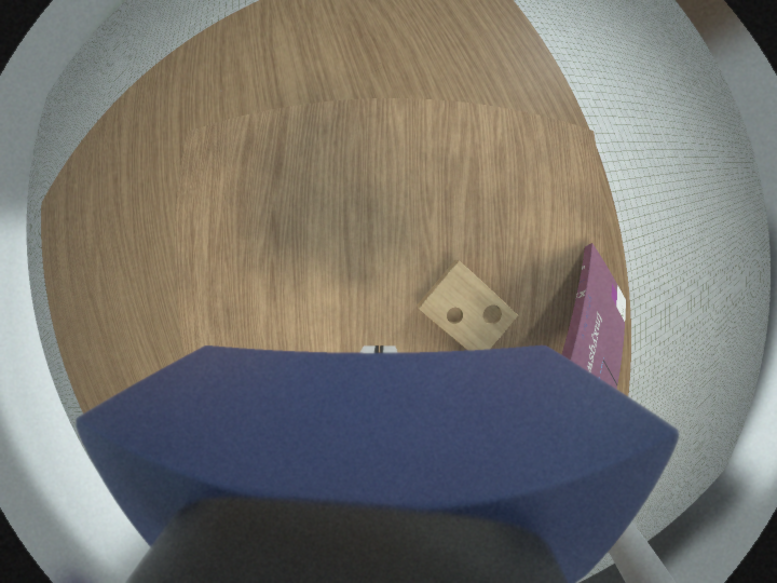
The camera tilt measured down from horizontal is 83°.
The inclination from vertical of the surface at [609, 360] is 53°.
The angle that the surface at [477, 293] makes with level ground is 0°.
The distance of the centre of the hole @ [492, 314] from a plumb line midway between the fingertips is 3 inches.
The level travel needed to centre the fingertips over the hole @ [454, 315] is 2 inches.
